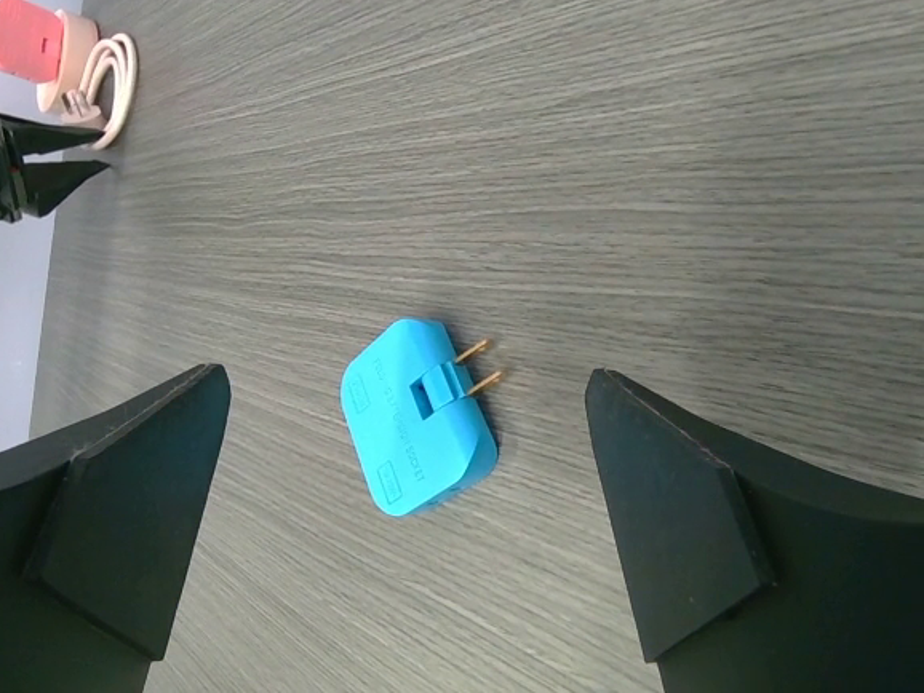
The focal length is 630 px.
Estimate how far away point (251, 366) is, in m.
0.34
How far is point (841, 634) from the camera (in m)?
0.06
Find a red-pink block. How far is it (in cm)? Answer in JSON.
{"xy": [26, 39], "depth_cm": 55.3}
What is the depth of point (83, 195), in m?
0.59
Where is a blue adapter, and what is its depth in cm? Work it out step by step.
Location: (416, 438)
Edges: (397, 321), (455, 493)
Apparent size = sqrt((455 - 397)**2 + (493 - 321)**2) = 182 px
Real size ~ 6.6 cm
Depth = focal length * real size / apparent size = 630 * 6.6 / 182 = 22.8 cm
